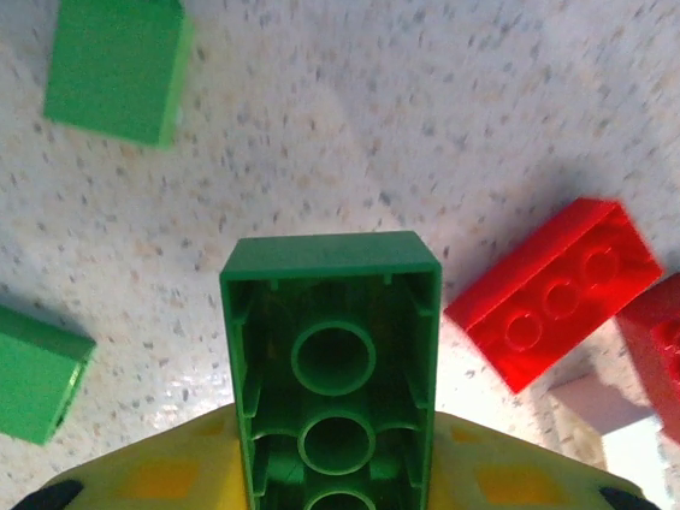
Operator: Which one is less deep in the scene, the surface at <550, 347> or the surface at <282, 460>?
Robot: The surface at <282, 460>, it seems.
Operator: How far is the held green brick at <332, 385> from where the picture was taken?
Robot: Its depth is about 7.5 cm.
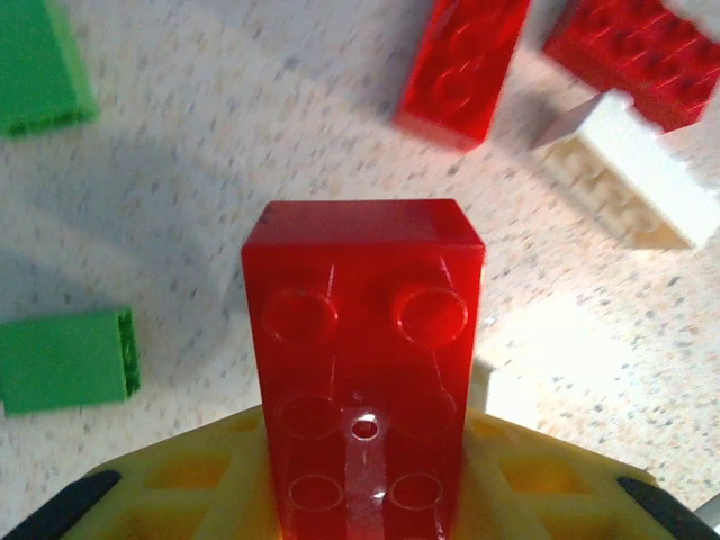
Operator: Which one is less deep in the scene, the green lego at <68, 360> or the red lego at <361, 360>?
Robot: The red lego, it seems.
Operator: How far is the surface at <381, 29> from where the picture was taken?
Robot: Its depth is about 16.8 cm.
